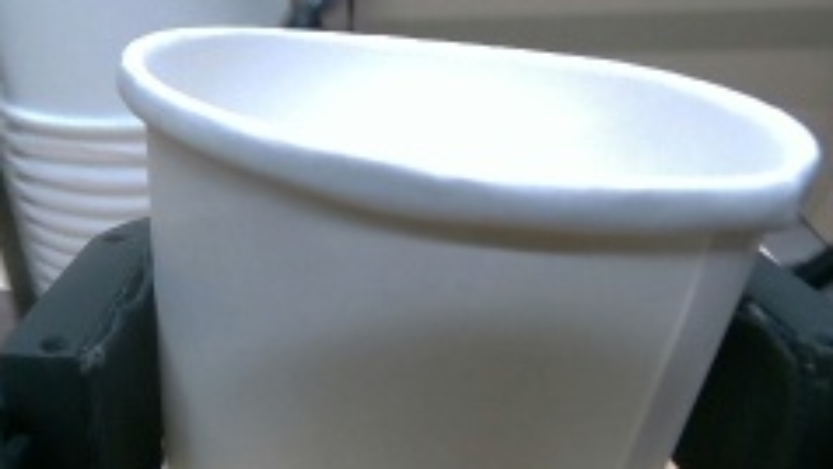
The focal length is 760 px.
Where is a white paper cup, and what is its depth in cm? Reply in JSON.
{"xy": [463, 222], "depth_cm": 5.2}
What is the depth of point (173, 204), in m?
0.066
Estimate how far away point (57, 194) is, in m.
0.164
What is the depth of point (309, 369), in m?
0.062
